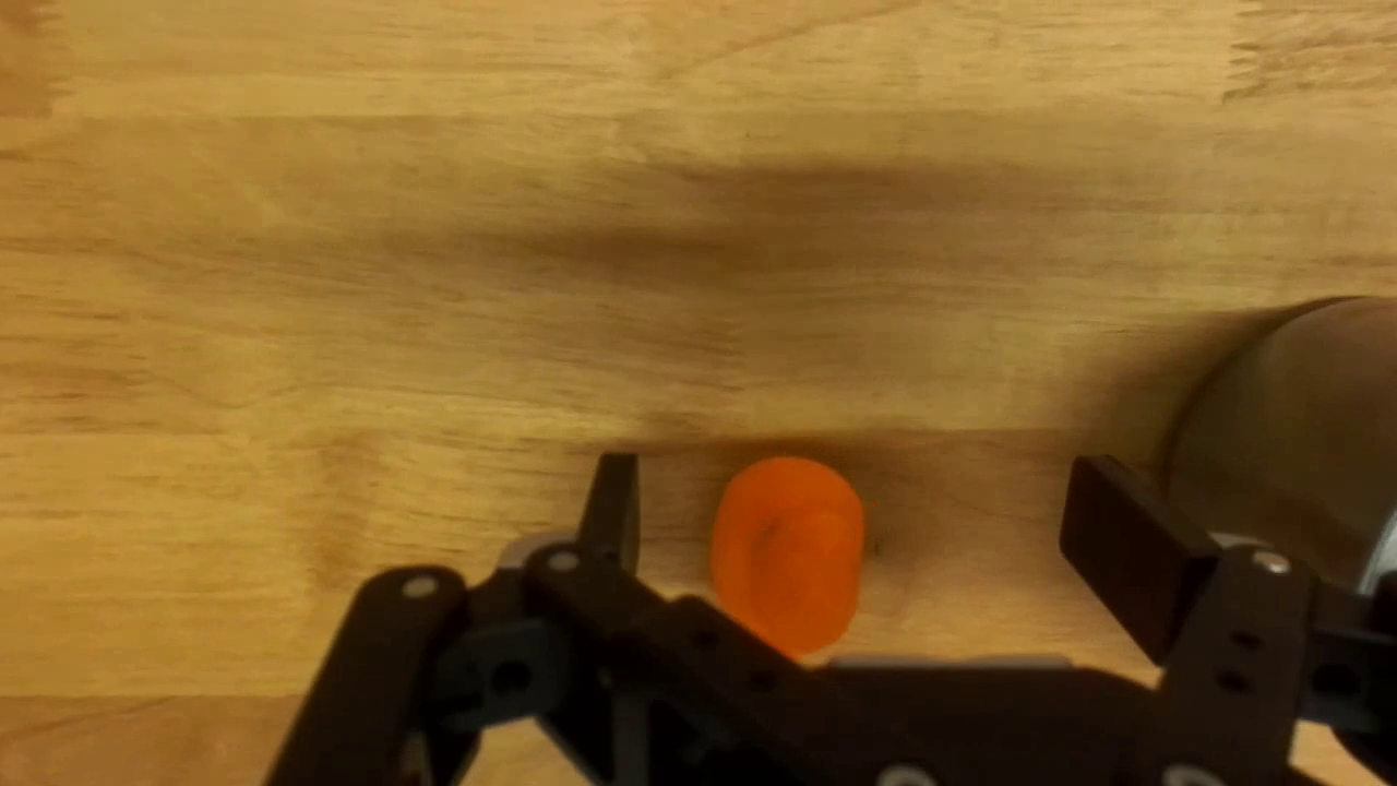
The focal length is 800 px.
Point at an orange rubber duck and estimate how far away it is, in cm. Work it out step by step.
Position in the image: (788, 546)
Edge pixels: (709, 548), (861, 566)
Apparent span = √((861 − 709)² + (566 − 548)²) = 153 px
True span ≈ 3.5 cm
Distance = focal length × true span ÷ apparent span = 800 × 3.5 ÷ 153 = 18.3 cm
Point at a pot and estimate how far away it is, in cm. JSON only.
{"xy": [1289, 436], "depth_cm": 16.2}
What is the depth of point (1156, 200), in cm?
19.0
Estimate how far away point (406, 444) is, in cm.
20.7
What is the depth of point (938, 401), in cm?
20.3
